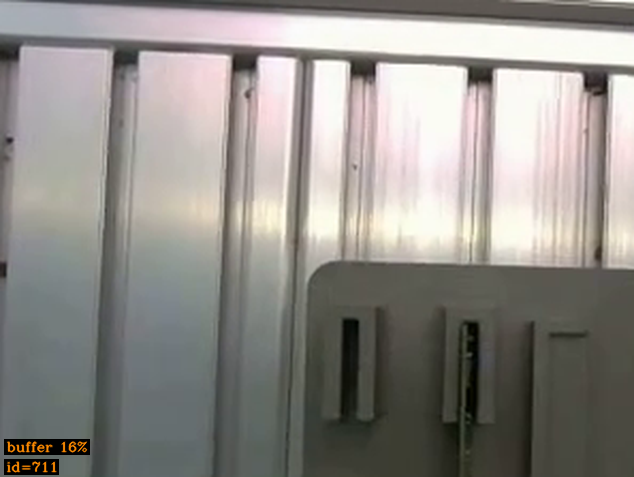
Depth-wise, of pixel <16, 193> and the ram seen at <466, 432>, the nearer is the ram seen at <466, 432>.
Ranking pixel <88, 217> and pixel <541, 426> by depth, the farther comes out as pixel <88, 217>.
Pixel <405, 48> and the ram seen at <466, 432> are 5.1in apart.
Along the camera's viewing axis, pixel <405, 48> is 11.5in out.
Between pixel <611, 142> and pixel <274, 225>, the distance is 4.6in.
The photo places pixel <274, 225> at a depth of 11.5in.
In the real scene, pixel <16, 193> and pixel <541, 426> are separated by 7.5in, point to point.
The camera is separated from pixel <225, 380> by 11.3in.
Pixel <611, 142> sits 11.0in from the camera.
